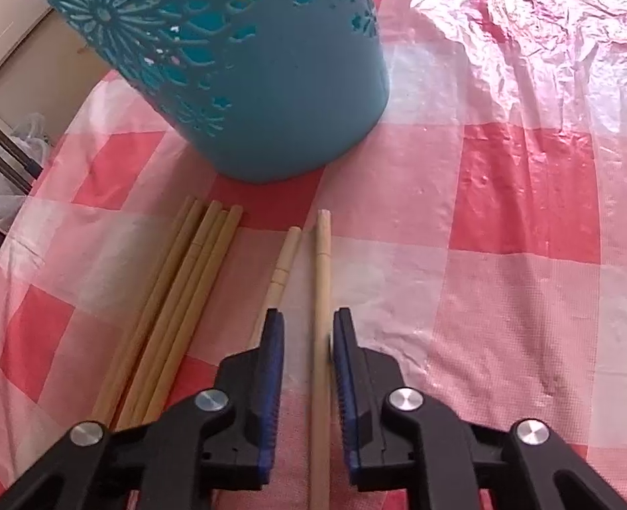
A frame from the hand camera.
Q1. Depth reading at the spot at pixel (21, 248)? Measure in centimeters. Answer in JSON.
A1. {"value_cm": 22.1}

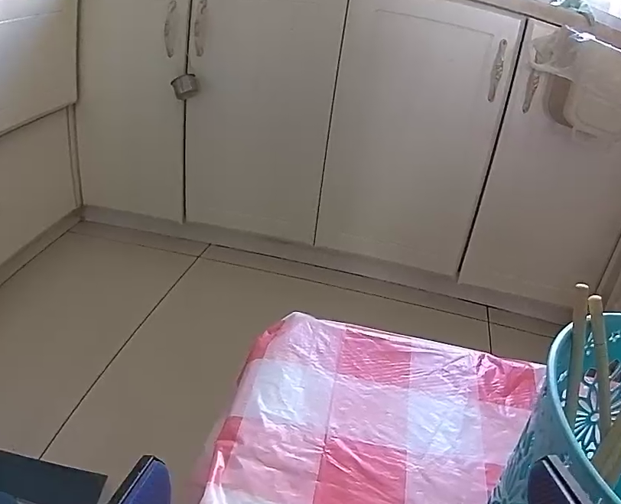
Q2. Depth reading at the spot at pixel (516, 453)? Measure in centimeters. Answer in JSON.
A2. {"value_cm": 14.8}

